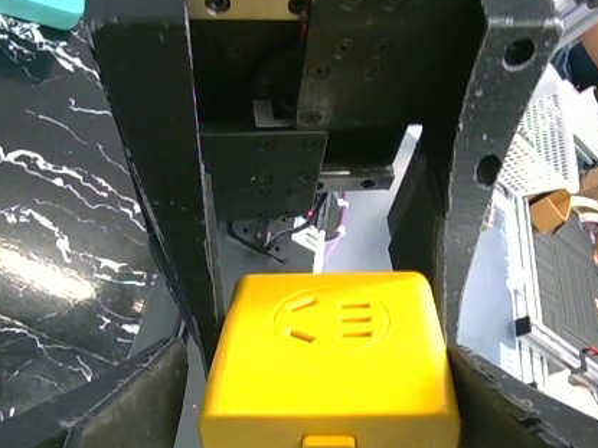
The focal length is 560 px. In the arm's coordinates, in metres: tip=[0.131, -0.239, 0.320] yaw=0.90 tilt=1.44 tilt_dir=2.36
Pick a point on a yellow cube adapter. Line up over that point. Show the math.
Yellow cube adapter: at (330, 425)
Where the gripper would land: (314, 356)
Gap right in the image ≈ -0.008 m (as if seen from straight overhead; perspective puts the point's pixel right of the landing spot)
Gap up in the image ≈ -0.023 m
Image right, in the arm's axes = (cos(yaw), sin(yaw)) = (cos(0.90), sin(0.90)) = (0.622, 0.783)
Image up, in the arm's axes = (-sin(yaw), cos(yaw)) = (-0.783, 0.622)
Move = gap right × image right + gap up × image up = -0.008 × (0.622, 0.783) + (-0.023) × (-0.783, 0.622) = (0.013, -0.021) m
New position = tip + move = (0.131, -0.239) + (0.013, -0.021) = (0.144, -0.260) m
Distance to move = √(0.013² + (-0.021)²) = 0.025 m
Lined up before the move (within 0.02 m)? 0.025 ≥ 0.02, so no
